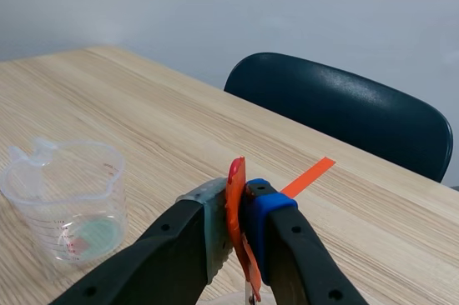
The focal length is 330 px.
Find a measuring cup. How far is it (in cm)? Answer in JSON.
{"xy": [64, 187], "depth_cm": 34.7}
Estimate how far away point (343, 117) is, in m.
0.583
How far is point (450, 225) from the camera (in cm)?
40.5
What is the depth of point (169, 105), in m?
0.585
